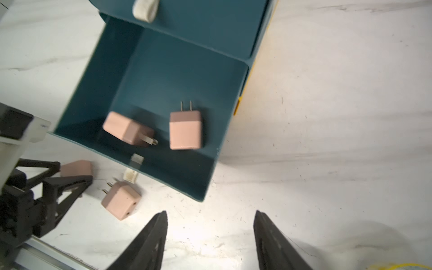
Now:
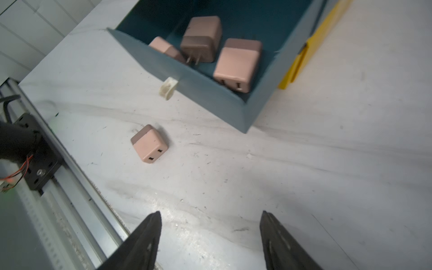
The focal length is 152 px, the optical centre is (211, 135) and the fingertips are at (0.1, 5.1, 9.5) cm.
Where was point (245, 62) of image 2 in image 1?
[192, 132]
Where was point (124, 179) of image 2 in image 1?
[104, 239]
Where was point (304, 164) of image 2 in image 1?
[253, 180]
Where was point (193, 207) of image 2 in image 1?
[178, 242]
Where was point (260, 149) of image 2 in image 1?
[221, 177]
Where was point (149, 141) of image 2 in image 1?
[121, 199]
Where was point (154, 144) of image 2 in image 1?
[127, 201]
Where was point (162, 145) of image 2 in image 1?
[135, 199]
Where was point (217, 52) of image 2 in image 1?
[166, 122]
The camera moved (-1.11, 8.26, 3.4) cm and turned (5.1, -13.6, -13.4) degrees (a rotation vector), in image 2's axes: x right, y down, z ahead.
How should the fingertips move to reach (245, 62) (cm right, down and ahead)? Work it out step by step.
In image 1: (192, 132)
Lens distortion: small
Without the rotation = (192, 132) rotated by (-5.1, 13.6, 13.4) degrees = (228, 145)
Disparity in y = 145 − 62 = 83 px
Pixels from centre = 145 − 135 = 10 px
Depth = (focal length × move down − pixels from centre × move ahead) / disparity = (152 × 8.26 − 10 × 3.4) / 83 = (1255.52 − 34) / 83 = 1221.52 / 83 = 14.7 cm
Right of the camera ≈ 3.3 cm
Down from the camera ≈ -6.6 cm
Offset = (right, down, depth) − fingertips = (3.3, -6.6, 14.7) − (0.1, 5.1, 9.5) = (3.2, -11.7, 5.2) cm
Is that point where the fingertips would close? no
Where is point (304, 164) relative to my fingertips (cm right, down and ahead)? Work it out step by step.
In image 1: (253, 180)
Lens distortion: small
Without the rotation = (253, 180) rotated by (-5.1, 13.6, 13.4) degrees = (282, 215)
Disparity in y = 215 − 164 = 51 px
Pixels from centre = 215 − 135 = 80 px
Depth = (focal length × move down − pixels from centre × move ahead) / disparity = (152 × 8.26 − 80 × 3.4) / 51 = (1255.52 − 272) / 51 = 983.52 / 51 = 19.3 cm
Right of the camera ≈ 11.8 cm
Down from the camera ≈ 3.5 cm
Offset = (right, down, depth) − fingertips = (11.8, 3.5, 19.3) − (0.1, 5.1, 9.5) = (11.7, -1.6, 9.8) cm
Is that point where the fingertips would close? no
